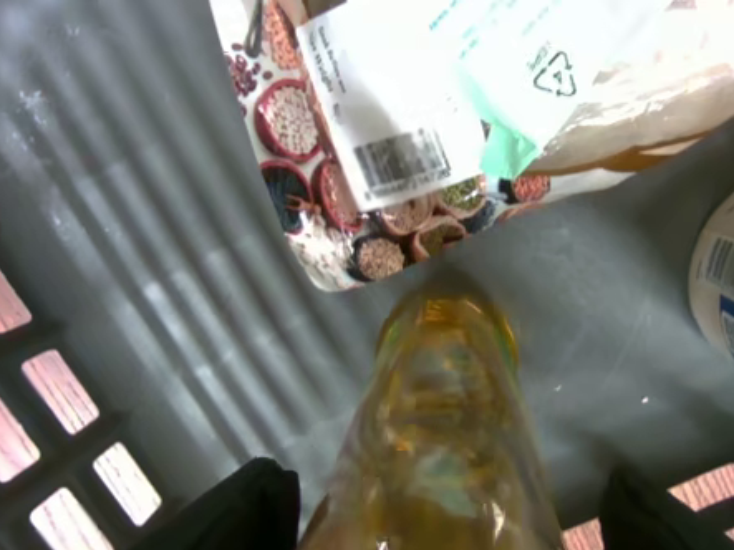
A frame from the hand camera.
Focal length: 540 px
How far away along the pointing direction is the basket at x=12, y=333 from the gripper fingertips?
6.2 centimeters
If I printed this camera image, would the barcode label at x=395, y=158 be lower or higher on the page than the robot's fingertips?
higher
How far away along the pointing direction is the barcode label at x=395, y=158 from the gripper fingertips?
7.0 centimeters
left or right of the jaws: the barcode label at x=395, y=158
left
